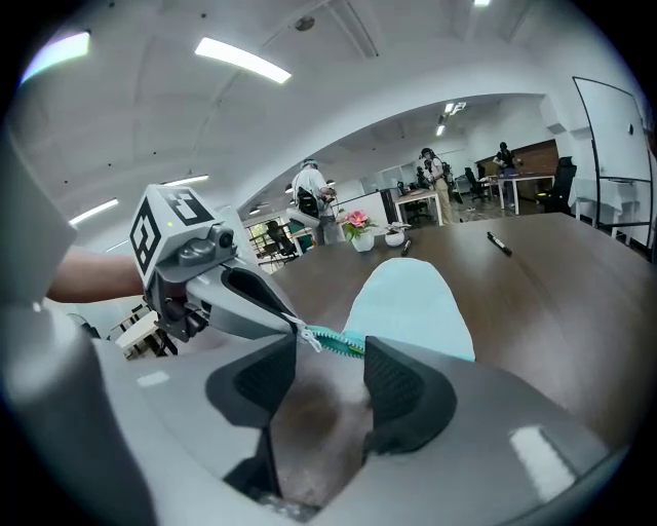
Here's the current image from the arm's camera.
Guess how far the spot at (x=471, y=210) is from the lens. 2852 mm
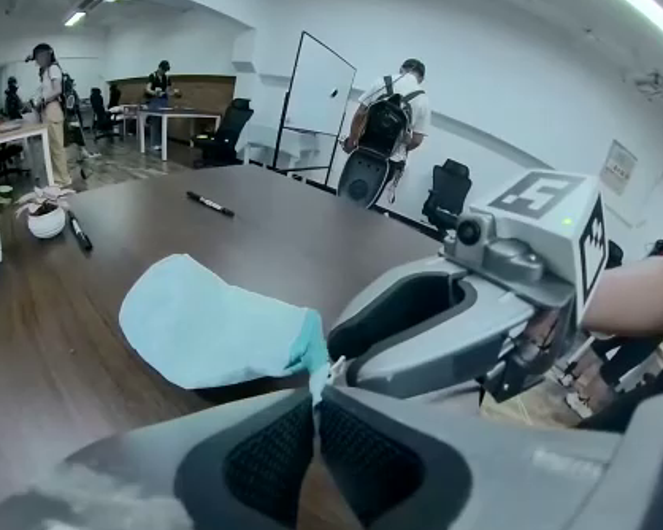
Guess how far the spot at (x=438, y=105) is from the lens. 2312 mm
